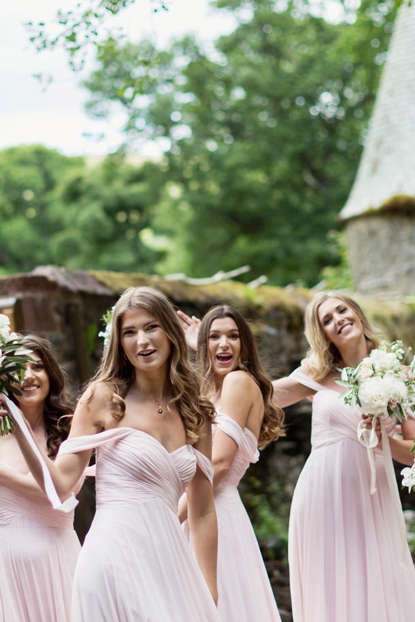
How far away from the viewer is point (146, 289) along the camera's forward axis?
12.5ft

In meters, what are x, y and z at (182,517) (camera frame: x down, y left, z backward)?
(0.97, 0.12, -4.90)

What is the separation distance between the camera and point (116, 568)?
11.7ft

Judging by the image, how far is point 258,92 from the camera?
114ft

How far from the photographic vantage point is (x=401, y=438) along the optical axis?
5.17m

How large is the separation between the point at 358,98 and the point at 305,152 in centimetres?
246

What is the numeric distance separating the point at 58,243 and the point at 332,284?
66.3 feet

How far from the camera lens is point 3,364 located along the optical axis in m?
3.66

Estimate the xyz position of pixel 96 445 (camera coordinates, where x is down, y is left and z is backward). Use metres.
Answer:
(0.47, 0.39, -3.67)

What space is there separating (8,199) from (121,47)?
9.40 meters

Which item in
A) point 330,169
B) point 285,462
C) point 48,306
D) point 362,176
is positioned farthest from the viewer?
point 330,169

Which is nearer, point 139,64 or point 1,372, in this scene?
point 1,372

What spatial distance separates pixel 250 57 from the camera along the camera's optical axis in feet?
116

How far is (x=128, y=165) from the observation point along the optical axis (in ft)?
131

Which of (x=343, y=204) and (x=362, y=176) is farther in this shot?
(x=343, y=204)

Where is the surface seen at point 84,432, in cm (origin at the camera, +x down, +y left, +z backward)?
(43, 43, -370)

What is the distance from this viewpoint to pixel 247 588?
4921 mm

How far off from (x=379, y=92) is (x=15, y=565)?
17556 mm

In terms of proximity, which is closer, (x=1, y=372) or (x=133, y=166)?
(x=1, y=372)

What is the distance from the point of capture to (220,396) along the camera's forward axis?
203 inches

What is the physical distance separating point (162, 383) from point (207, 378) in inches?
56.2

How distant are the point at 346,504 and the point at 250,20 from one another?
107 ft

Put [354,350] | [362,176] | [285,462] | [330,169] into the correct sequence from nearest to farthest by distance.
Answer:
[354,350] < [285,462] < [362,176] < [330,169]
